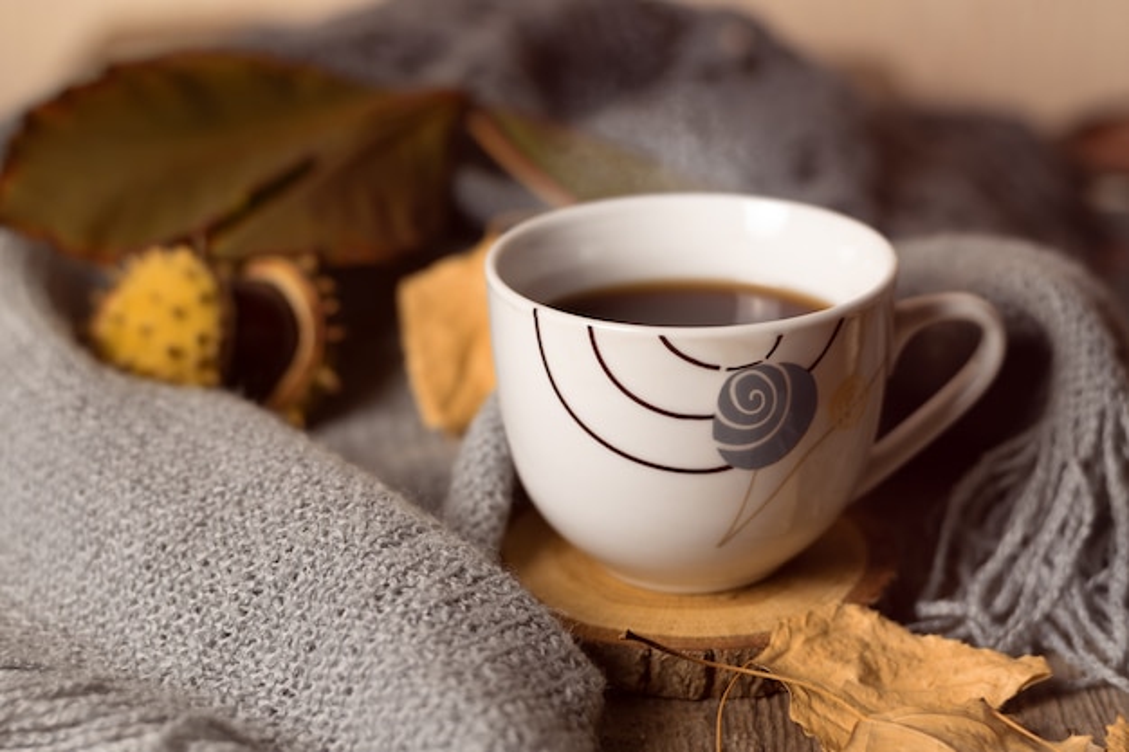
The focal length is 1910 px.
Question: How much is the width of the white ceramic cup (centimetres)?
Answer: Approx. 10.3 cm.

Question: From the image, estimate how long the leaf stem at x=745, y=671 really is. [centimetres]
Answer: Approx. 5.1 cm.

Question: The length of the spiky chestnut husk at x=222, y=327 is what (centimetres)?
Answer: Approx. 6.0 cm.

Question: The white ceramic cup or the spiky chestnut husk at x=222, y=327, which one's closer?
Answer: The white ceramic cup.

